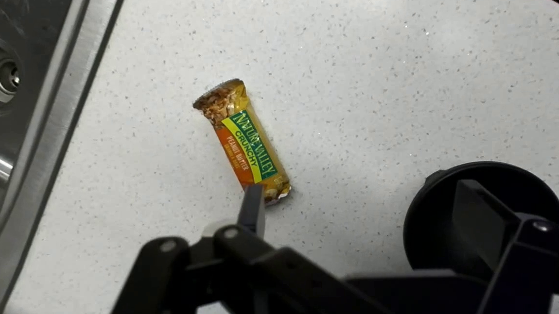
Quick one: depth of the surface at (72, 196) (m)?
about 0.386 meters
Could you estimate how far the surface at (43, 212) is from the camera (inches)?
about 15.5 inches
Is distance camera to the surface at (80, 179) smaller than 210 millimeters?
no
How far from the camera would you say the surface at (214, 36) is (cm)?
about 33.6 centimeters
